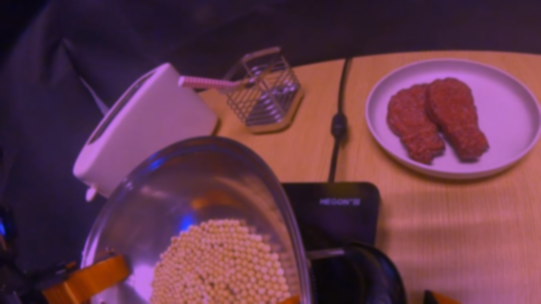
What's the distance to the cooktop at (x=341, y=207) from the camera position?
19cm
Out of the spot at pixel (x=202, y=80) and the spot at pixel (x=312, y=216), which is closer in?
The spot at pixel (x=312, y=216)
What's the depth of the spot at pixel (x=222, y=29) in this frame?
51cm
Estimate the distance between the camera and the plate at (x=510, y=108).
21cm
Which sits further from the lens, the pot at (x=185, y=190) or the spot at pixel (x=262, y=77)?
The spot at pixel (x=262, y=77)
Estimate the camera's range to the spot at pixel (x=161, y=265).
24cm
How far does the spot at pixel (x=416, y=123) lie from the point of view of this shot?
25cm
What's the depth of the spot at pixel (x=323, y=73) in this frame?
45cm
